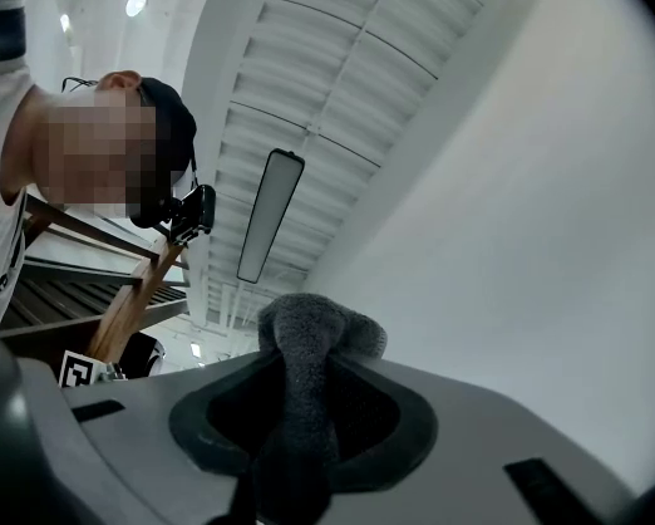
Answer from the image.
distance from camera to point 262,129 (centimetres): 111
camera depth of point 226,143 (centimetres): 115
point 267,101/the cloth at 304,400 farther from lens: point 267,101
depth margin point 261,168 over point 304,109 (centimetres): 29
